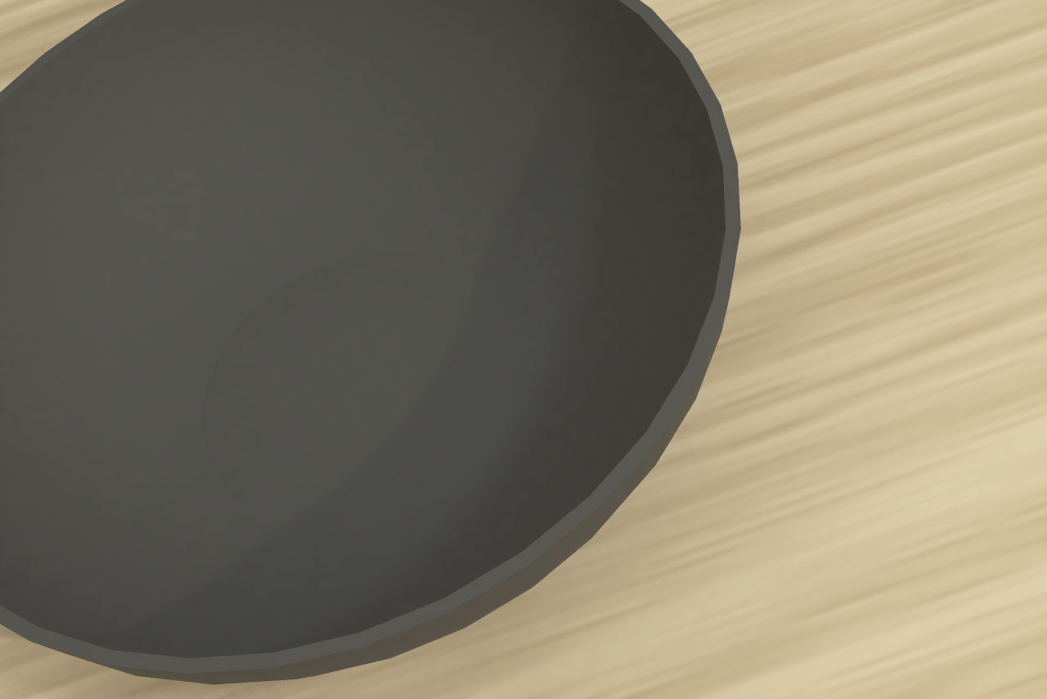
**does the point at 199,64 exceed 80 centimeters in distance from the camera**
Nope

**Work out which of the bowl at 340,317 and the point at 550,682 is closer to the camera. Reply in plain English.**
The point at 550,682 is nearer.

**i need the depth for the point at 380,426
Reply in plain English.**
About 40.7 centimeters from the camera.

